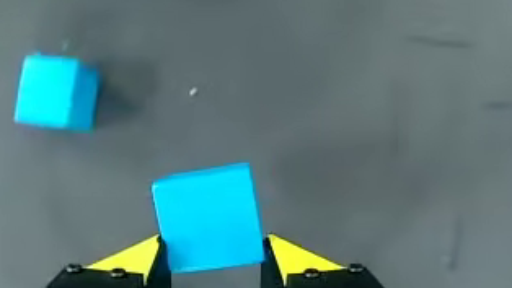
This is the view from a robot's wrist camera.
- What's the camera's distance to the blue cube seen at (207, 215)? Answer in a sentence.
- Relative to the camera, the blue cube seen at (207, 215) sits at a depth of 102 mm.
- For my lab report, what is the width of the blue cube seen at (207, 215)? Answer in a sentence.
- The true width of the blue cube seen at (207, 215) is 31 mm.
